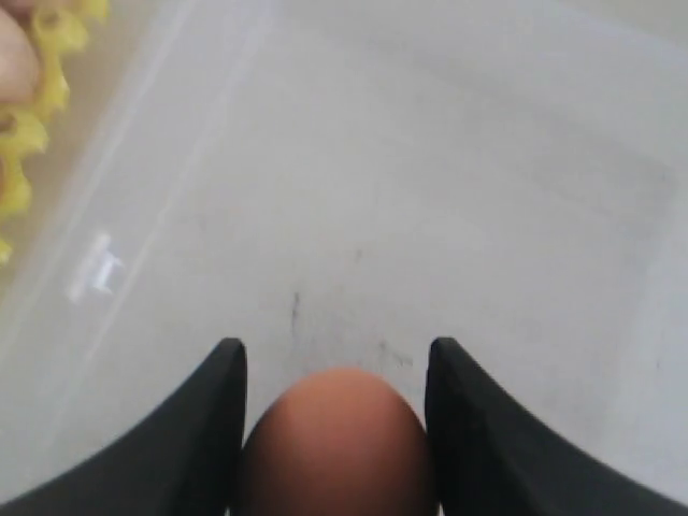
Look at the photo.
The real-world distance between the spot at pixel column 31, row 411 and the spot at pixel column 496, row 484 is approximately 23.5 cm.
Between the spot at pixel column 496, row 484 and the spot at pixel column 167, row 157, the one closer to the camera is the spot at pixel column 496, row 484.
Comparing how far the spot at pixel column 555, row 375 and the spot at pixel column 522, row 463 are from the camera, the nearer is the spot at pixel column 522, row 463.
